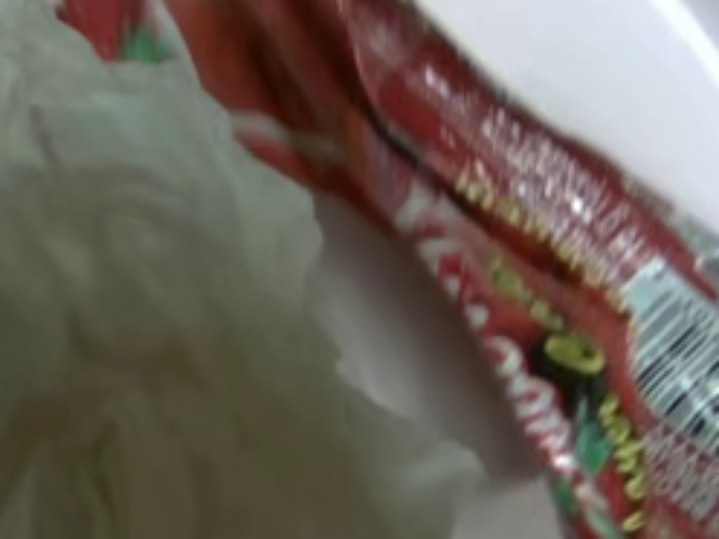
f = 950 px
Which one is closer up, point (479, 250) or point (627, 68)?
Point (479, 250)
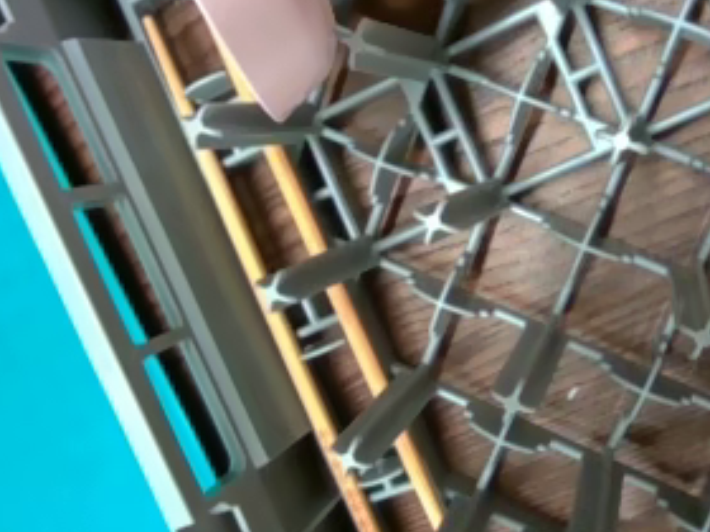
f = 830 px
Which one is closer up, point (117, 355) or point (386, 373)?
Point (117, 355)
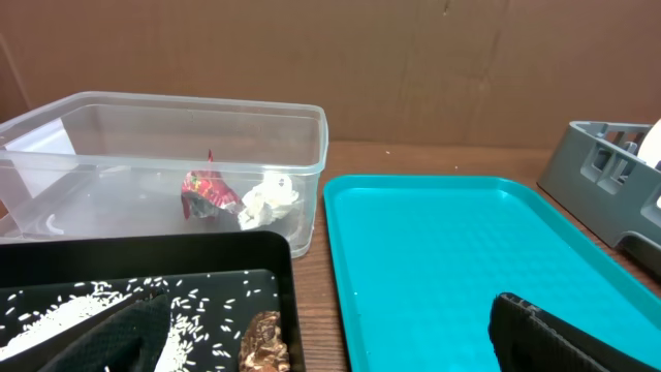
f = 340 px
Which one is closer up, point (432, 272) or point (590, 202)?
Point (432, 272)
